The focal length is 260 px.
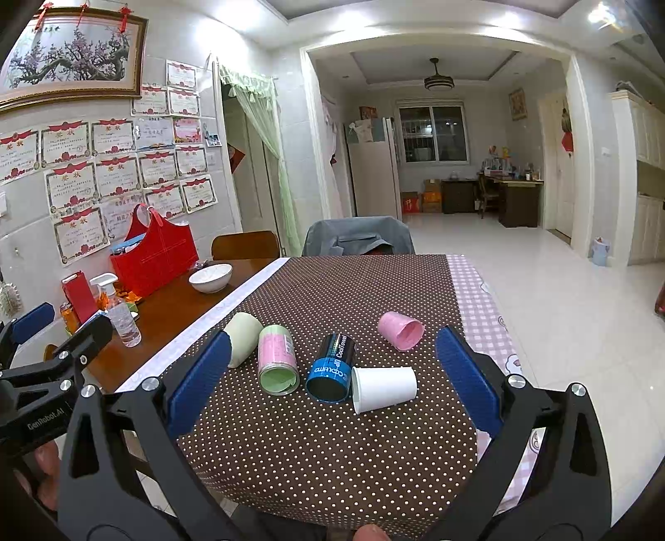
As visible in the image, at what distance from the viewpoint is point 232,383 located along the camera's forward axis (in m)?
0.411

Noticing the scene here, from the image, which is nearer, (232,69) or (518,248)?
(232,69)

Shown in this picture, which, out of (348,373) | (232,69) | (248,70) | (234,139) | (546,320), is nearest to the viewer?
(348,373)

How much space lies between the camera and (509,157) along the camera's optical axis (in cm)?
386.8

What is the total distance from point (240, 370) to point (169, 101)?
1.502m

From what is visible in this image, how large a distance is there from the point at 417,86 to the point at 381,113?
3.197 feet

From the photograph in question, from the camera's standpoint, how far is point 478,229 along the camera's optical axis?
3.368 m

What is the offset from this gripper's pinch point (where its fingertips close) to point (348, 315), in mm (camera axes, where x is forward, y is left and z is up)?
(469, -34, -103)

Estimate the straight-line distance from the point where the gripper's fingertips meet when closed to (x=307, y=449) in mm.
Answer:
274

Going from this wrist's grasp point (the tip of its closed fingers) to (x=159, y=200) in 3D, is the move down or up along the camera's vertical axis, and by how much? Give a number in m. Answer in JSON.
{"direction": "up", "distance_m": 0.331}

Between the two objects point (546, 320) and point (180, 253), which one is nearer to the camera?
point (180, 253)

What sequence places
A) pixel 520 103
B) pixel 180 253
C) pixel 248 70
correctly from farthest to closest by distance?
pixel 520 103
pixel 248 70
pixel 180 253

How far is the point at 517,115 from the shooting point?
10.255 feet

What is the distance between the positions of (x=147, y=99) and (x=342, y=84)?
3.666 metres

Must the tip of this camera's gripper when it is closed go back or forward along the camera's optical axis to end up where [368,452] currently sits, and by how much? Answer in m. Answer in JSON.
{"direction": "forward", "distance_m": 0.134}

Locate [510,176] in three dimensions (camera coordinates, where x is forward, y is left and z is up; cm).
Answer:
(360.6, -313.6, 142.1)

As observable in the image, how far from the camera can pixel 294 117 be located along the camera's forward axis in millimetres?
2337

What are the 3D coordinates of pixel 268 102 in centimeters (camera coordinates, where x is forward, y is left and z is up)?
(212.1, 62.7, 148.8)

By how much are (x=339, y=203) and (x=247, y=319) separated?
2635 mm

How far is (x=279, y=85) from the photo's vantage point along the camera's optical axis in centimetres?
223.4

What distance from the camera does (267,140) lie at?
215.5cm

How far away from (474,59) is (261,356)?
14.438ft

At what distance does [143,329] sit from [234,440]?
1.776ft

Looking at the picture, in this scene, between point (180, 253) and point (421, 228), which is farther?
point (421, 228)

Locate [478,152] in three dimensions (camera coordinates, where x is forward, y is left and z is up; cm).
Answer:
(420.4, -286.8, 206.4)

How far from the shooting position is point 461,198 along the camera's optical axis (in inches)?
168.80

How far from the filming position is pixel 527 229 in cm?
306.5
